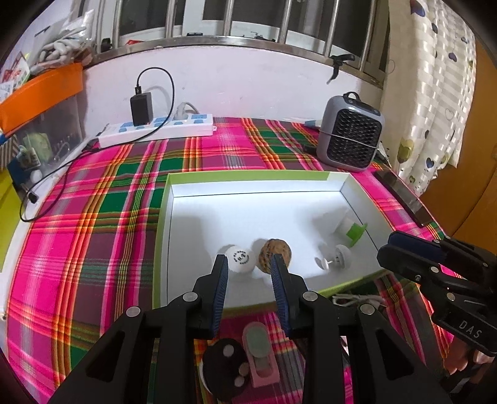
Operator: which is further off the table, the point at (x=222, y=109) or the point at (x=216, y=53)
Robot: The point at (x=216, y=53)
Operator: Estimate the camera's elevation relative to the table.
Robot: Approximately 6.0 in
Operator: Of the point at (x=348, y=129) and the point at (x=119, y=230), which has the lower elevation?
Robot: The point at (x=119, y=230)
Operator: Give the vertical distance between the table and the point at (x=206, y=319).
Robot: Approximately 2.9 in
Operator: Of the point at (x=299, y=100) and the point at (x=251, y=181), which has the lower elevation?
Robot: The point at (x=251, y=181)
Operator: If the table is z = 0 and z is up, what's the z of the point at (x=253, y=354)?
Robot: Approximately 0.8 in
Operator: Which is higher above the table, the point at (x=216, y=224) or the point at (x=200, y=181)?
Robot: The point at (x=200, y=181)
